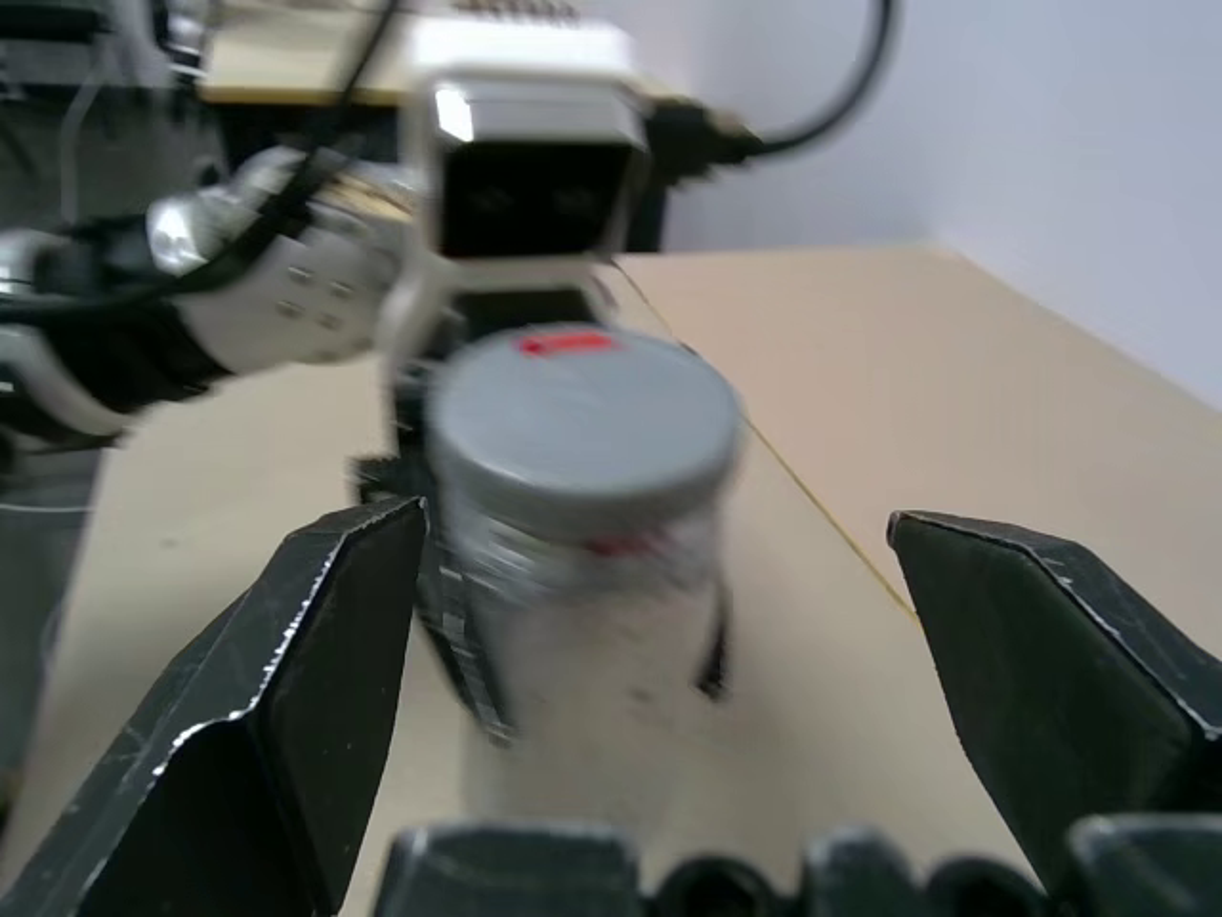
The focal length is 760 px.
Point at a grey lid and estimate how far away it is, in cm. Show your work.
Location: (583, 392)
Edge pixels: (430, 432), (737, 432)
Size in the image = 737 - 430 = 307 px
Real size ≈ 4.7 cm
Depth = focal length * real size / size in the image = 760 * 4.7 / 307 = 11.6 cm
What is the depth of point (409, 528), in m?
0.09
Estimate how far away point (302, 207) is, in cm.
21.5
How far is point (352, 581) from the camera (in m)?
0.07
